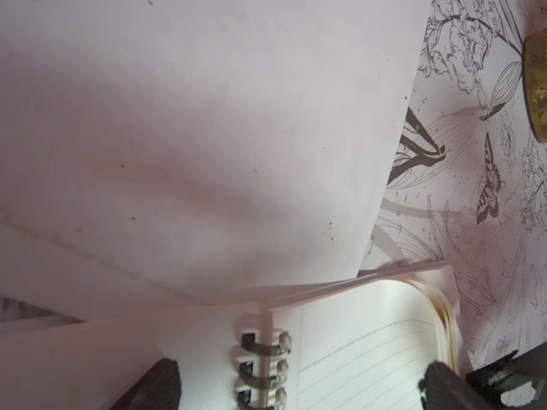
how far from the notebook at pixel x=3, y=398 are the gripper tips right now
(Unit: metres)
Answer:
0.074
